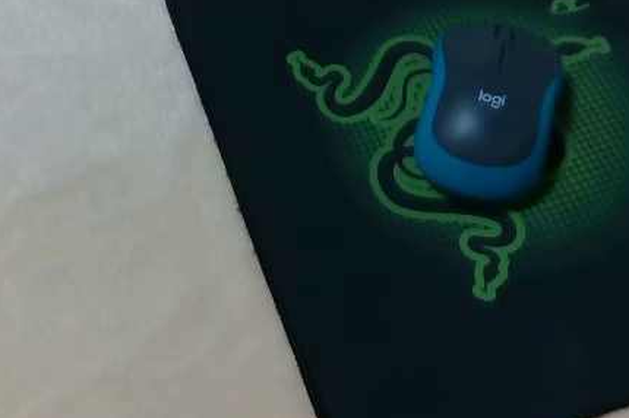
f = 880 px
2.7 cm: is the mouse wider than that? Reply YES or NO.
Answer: YES
